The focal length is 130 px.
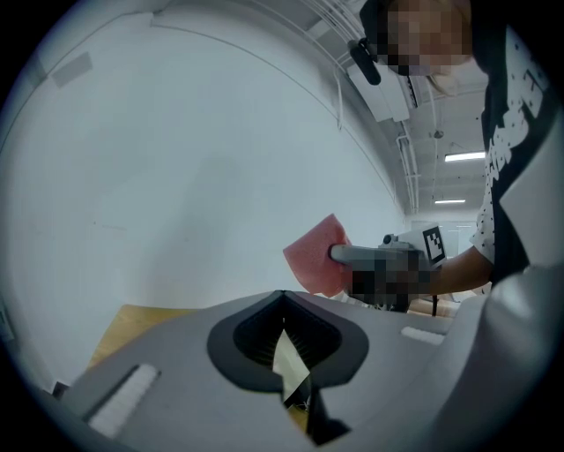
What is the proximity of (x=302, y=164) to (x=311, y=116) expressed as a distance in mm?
428

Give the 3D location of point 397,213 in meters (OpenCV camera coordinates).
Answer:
(2.717, -0.271, 2.534)

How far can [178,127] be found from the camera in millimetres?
342

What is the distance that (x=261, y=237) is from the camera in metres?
0.546

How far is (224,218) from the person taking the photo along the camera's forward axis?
459mm

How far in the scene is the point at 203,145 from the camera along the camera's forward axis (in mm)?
403

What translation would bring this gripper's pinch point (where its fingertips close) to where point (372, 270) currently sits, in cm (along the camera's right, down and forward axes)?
(11.5, 0.9, 4.6)

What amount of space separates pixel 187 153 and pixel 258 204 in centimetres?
33.2

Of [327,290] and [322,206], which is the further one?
[322,206]

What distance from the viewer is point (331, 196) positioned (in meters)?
0.843

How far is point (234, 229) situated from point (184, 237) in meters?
0.178

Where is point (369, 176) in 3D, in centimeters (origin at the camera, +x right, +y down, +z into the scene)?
(103.6, -57.5, 135.4)

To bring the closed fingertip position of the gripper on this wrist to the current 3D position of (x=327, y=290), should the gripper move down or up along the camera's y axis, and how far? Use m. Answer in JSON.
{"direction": "down", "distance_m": 0.046}

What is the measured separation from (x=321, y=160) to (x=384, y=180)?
1.806m

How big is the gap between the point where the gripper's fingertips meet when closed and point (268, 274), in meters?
0.491

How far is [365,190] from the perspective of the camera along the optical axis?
1232 millimetres

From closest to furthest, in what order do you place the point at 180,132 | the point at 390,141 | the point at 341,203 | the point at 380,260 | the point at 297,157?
the point at 380,260, the point at 180,132, the point at 297,157, the point at 341,203, the point at 390,141

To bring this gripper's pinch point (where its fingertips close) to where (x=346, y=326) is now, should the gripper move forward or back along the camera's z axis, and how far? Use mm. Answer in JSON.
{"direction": "back", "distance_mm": 57}

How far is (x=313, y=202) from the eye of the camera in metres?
0.731

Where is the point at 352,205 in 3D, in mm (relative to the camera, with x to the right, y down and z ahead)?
(597, -164, 1036)

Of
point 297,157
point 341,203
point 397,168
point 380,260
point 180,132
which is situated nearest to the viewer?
point 380,260

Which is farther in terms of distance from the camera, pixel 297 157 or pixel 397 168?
pixel 397 168

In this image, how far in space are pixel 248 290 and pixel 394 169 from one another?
144.65 inches

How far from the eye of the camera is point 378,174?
5.288ft

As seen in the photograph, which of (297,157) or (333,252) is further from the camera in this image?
(297,157)

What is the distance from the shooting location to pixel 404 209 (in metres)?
3.189

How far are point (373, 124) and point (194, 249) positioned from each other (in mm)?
2966
